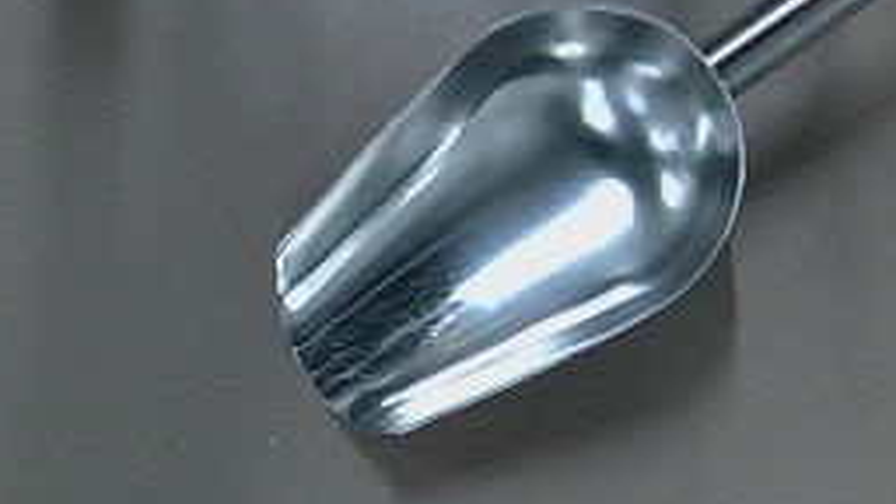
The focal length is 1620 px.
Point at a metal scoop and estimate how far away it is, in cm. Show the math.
Location: (551, 194)
Endpoints: (554, 12), (731, 224)
Apparent span = √((731 − 554)² + (224 − 12)²) = 276 px
Actual span ≈ 8.2 cm
Distance = focal length × actual span ÷ apparent span = 1620 × 8.2 ÷ 276 = 48.1 cm
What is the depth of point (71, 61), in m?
0.527
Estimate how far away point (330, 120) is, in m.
0.516
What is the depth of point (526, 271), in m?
0.478
